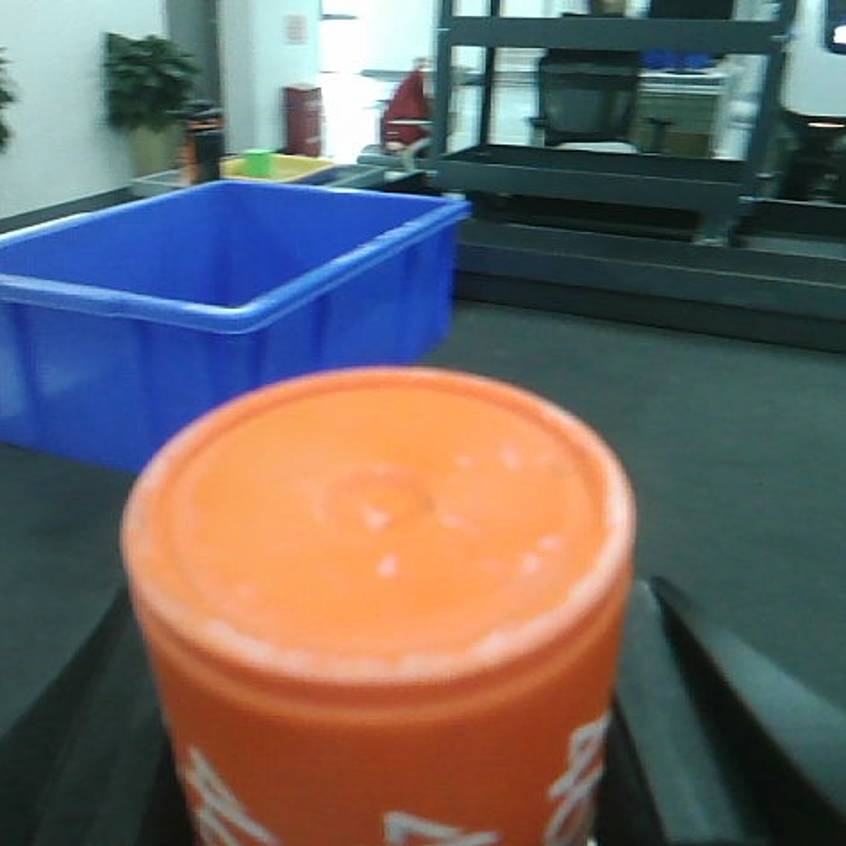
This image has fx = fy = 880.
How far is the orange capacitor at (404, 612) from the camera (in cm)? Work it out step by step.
Physical size ~ 4.4 cm
Endpoints: (136, 612), (623, 612)
Apparent size = 623 - 136 = 487 px
Distance = focal length * physical size / apparent size = 880 * 4.4 / 487 = 8.0 cm
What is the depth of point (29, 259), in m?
0.865
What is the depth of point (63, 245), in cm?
90.3
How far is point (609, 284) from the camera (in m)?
1.118
